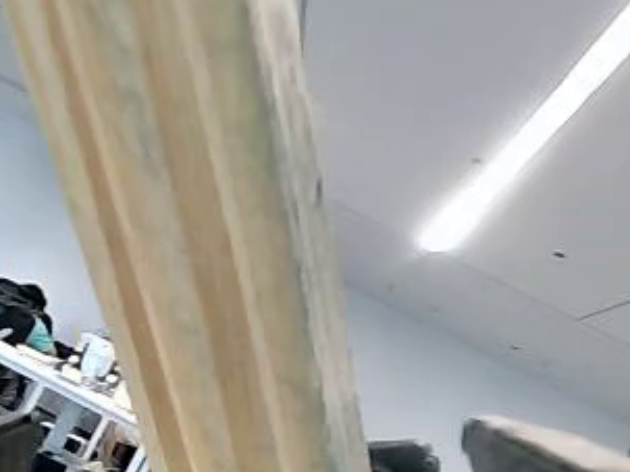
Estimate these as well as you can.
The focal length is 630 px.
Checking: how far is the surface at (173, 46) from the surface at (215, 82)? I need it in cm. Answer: The distance is about 0.8 cm.
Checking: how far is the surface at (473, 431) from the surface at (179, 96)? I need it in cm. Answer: The distance is about 6.5 cm.
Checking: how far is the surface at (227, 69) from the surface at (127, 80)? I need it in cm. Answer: The distance is about 1.4 cm.
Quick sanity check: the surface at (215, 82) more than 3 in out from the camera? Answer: yes
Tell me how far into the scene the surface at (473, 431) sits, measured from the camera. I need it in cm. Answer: I'd say 9.3 cm.
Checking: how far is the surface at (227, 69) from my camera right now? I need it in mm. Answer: Close to 97 mm.
